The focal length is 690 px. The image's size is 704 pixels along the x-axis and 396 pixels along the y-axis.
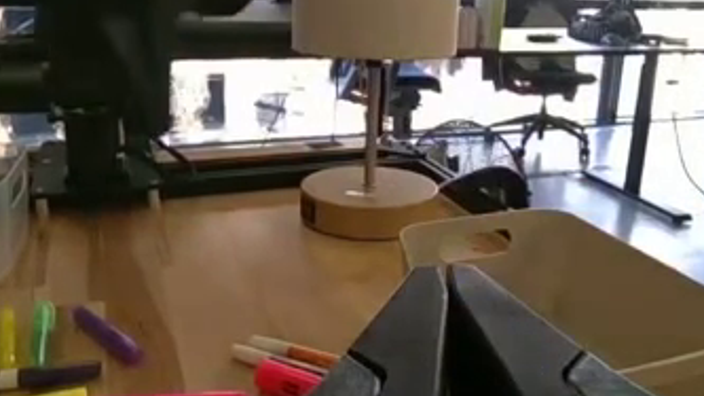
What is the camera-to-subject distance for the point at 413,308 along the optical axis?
87mm

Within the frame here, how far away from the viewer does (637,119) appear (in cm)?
318.7

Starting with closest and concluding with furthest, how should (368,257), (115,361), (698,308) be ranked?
(698,308)
(115,361)
(368,257)

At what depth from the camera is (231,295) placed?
1.773ft

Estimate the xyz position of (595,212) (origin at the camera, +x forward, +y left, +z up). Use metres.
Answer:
(3.071, -1.110, -0.067)

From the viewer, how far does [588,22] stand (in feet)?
9.441

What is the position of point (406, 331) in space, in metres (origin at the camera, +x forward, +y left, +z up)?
(0.081, -0.007, -0.016)

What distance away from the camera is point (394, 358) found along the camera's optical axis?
2.90 inches

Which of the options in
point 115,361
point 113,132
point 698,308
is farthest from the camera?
point 113,132

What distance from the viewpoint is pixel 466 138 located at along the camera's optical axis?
11.291ft

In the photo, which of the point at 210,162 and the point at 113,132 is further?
the point at 210,162

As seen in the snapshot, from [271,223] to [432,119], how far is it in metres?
2.792

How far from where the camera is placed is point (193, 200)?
0.752 metres

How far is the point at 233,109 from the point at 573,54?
5.000 ft

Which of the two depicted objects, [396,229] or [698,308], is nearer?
[698,308]

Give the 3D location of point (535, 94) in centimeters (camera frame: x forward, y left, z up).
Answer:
(324.7, -88.9, 49.9)

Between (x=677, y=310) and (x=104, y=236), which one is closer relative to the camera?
(x=677, y=310)

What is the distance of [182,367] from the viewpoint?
1.470 ft

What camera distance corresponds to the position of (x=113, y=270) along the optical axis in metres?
0.581

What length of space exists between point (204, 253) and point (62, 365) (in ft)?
0.662

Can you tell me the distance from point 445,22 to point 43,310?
400 mm

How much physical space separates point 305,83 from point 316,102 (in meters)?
0.109

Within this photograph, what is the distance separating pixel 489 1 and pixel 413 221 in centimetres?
186.3
